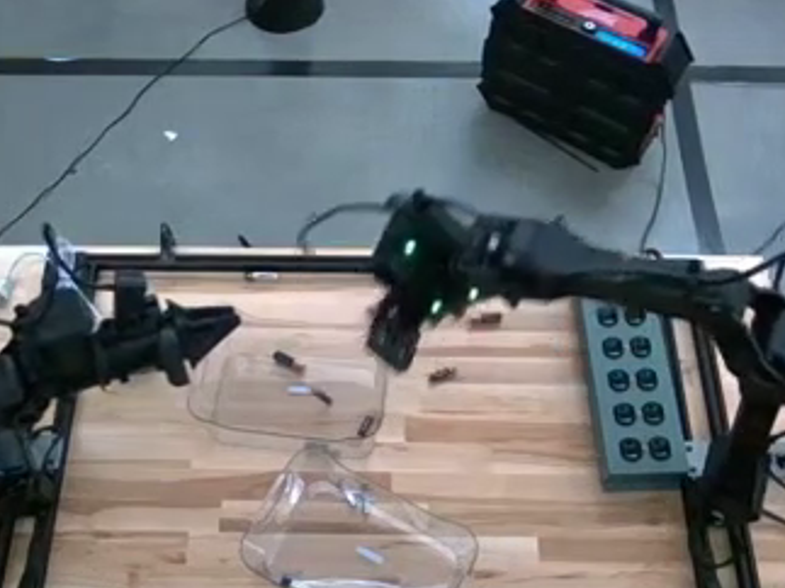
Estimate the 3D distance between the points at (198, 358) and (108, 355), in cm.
9.5
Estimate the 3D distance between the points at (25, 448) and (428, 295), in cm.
52.0
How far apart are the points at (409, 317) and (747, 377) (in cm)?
34.6
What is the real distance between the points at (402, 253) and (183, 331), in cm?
25.0
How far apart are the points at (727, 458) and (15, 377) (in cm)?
78.8
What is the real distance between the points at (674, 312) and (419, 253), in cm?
24.5
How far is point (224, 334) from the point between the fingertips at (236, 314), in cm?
3.6
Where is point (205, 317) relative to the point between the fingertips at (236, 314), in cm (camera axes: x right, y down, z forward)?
-3.8, 0.2, 0.8
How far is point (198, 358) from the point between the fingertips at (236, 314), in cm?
7.4
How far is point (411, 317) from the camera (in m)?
0.871
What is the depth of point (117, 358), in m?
0.834
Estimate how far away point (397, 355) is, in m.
0.842
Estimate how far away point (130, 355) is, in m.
0.838
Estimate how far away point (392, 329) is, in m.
0.844
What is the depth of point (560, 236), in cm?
73.3
